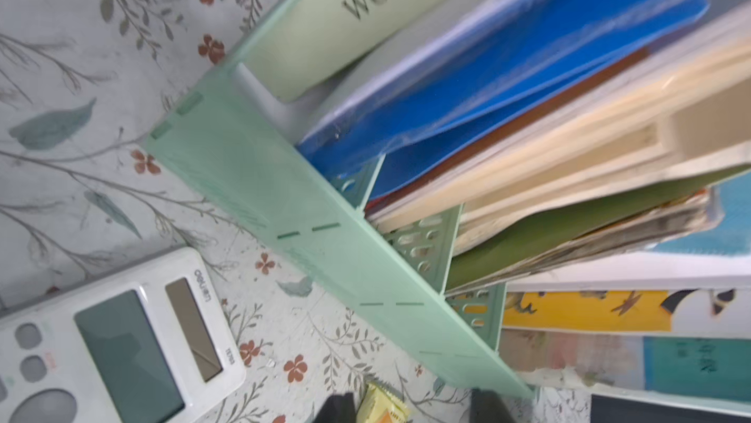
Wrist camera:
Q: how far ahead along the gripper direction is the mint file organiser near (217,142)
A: Still 93 millimetres.
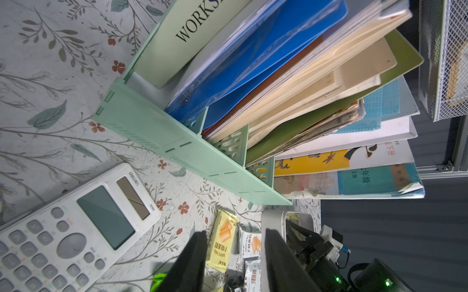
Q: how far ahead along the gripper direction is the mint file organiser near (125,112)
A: Still 90 millimetres.
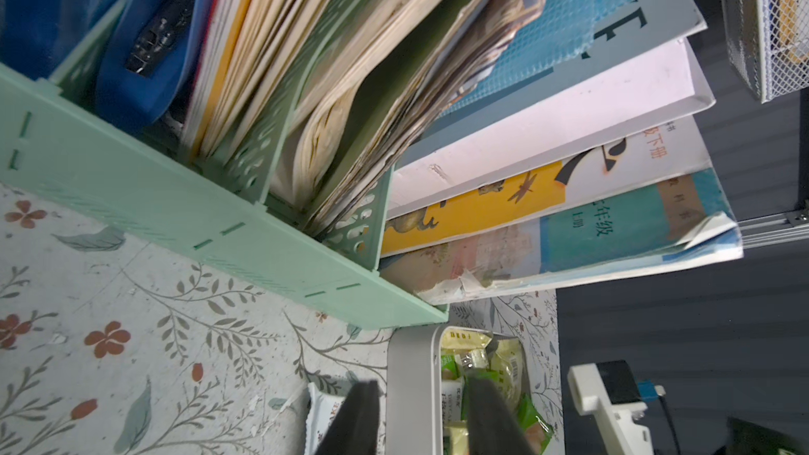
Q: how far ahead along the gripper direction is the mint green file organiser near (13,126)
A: Still 66 millimetres.
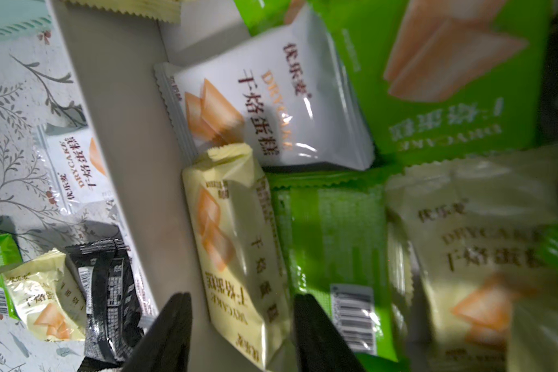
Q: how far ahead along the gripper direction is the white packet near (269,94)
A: Still 28 millimetres.
